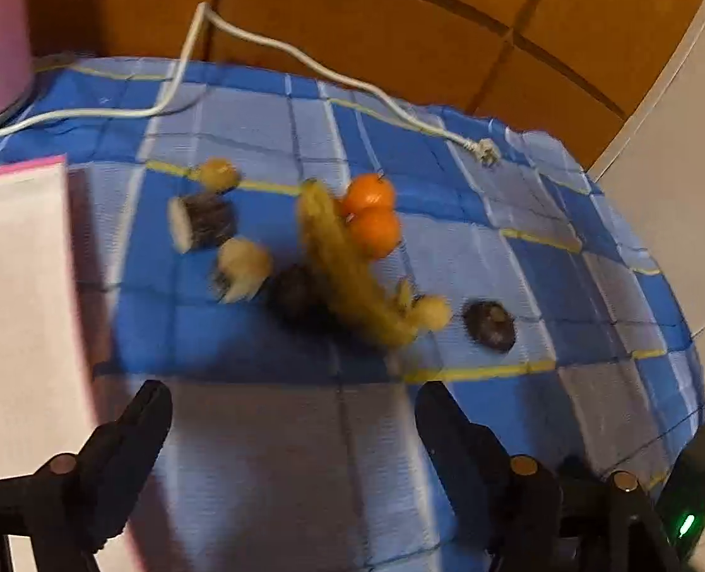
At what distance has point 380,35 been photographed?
41.5 cm

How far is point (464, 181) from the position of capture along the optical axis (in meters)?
0.417

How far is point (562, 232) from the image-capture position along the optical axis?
45.8 cm

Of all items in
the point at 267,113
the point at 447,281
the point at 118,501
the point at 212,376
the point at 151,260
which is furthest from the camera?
the point at 267,113

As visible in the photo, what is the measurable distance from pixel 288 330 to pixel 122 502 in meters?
0.161

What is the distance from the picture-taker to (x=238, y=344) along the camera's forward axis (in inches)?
8.14

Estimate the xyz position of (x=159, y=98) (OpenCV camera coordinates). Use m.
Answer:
(-0.176, -0.179, 0.302)

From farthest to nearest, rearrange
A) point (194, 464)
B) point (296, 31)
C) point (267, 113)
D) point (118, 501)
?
1. point (296, 31)
2. point (267, 113)
3. point (194, 464)
4. point (118, 501)

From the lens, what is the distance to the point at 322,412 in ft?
0.673

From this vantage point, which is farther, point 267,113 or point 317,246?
point 267,113

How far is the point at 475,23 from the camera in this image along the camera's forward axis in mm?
416

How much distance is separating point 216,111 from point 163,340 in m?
0.236

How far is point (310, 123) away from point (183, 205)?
201 mm

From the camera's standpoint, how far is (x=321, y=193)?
0.213m

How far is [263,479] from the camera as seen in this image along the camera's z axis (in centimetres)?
16.9

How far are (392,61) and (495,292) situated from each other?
13.04 inches

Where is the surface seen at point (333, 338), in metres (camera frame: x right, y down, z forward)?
(-0.011, 0.033, 0.237)

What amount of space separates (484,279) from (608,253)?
0.326 metres

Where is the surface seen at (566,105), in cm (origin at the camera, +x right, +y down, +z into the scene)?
(39.0, -30.9, 55.5)

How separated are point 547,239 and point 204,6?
1.457 ft

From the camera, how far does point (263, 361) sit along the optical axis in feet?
0.683

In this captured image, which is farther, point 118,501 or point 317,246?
point 317,246
